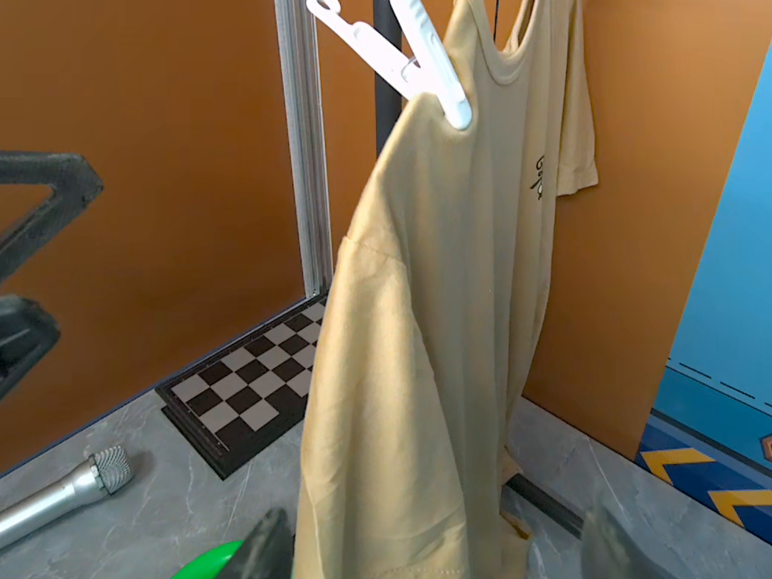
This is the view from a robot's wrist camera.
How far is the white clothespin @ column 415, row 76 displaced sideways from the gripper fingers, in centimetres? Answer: left: 1
